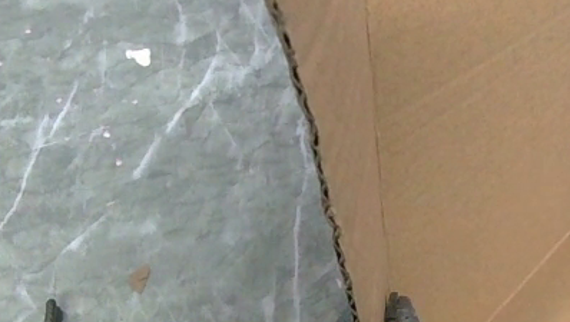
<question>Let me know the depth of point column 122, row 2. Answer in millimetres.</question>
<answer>360 millimeters</answer>
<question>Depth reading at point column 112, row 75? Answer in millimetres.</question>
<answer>338 millimeters</answer>
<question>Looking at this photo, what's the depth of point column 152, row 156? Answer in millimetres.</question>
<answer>320 millimeters</answer>
